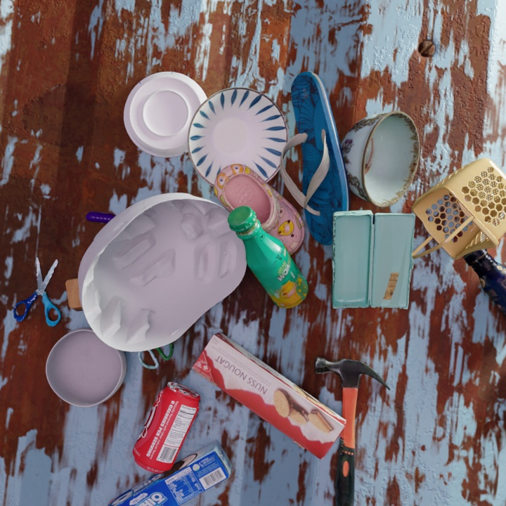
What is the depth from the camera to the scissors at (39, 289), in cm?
115.7
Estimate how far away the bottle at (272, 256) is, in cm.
106.1
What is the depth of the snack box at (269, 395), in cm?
111.0
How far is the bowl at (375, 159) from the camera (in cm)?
110.0
